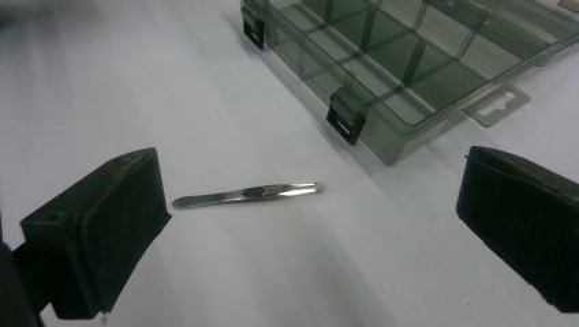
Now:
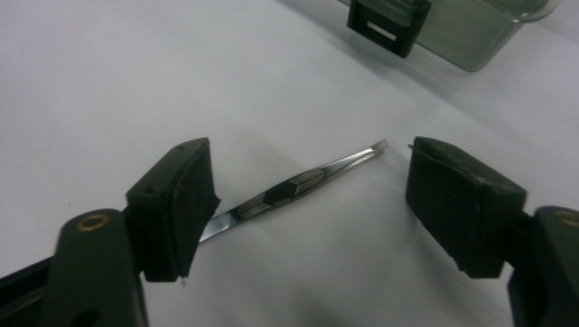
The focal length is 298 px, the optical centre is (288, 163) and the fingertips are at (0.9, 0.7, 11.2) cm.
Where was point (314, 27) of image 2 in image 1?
[309, 115]
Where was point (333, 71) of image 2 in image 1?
[310, 140]
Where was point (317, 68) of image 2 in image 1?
[301, 136]
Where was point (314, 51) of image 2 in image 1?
[304, 127]
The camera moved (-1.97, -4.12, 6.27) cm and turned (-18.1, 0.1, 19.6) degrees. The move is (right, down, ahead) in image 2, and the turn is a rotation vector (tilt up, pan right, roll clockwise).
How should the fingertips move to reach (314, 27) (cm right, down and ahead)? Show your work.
Match in image 1: (309, 115)
Lens distortion: small
With the camera's turn undone = (309, 115) rotated by (18.1, -0.1, -19.6) degrees = (274, 7)
Shift in x = 274 - 314 = -40 px
Pixels from centre = 274 - 288 = -14 px
Depth = (focal length * move right - pixels from centre * move ahead) / shift = (298 * (-1.97) - (-14) * 6.27) / (-40) = (-587.06 - (-87.78)) / (-40) = -499.28 / (-40) = 12.5 cm
Right of the camera = (x - centre x) * depth / focal length = (314 - 288) * 12.5 / 298 = 1.1 cm
Down from the camera = (y - centre y) * depth / focal length = (27 - 163) * 12.5 / 298 = -5.7 cm
Offset = (right, down, depth) - fingertips = (1.1, -5.7, 12.5) - (0.9, 0.7, 11.2) = (0.2, -6.4, 1.3) cm
Is that point where the fingertips would close? no
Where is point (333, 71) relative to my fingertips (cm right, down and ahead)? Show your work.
Match in image 1: (310, 140)
Lens distortion: small
With the camera's turn undone = (310, 140) rotated by (18.1, -0.1, -19.6) degrees = (285, 35)
Shift in x = 285 - 333 = -48 px
Pixels from centre = 285 - 288 = -3 px
Depth = (focal length * move right - pixels from centre * move ahead) / shift = (298 * (-1.97) - (-3) * 6.27) / (-48) = (-587.06 - (-18.81)) / (-48) = -568.25 / (-48) = 11.8 cm
Right of the camera = (x - centre x) * depth / focal length = (333 - 288) * 11.8 / 298 = 1.8 cm
Down from the camera = (y - centre y) * depth / focal length = (71 - 163) * 11.8 / 298 = -3.6 cm
Offset = (right, down, depth) - fingertips = (1.8, -3.6, 11.8) - (0.9, 0.7, 11.2) = (0.9, -4.3, 0.6) cm
Is that point where the fingertips would close? no
